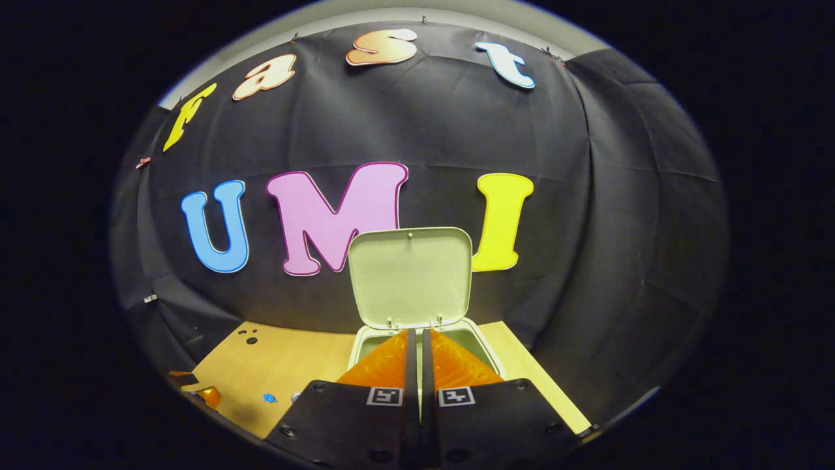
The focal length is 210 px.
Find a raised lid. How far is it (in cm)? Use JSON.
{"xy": [411, 277], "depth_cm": 30.5}
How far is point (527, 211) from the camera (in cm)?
50.0
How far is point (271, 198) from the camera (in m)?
0.420
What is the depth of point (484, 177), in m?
0.458
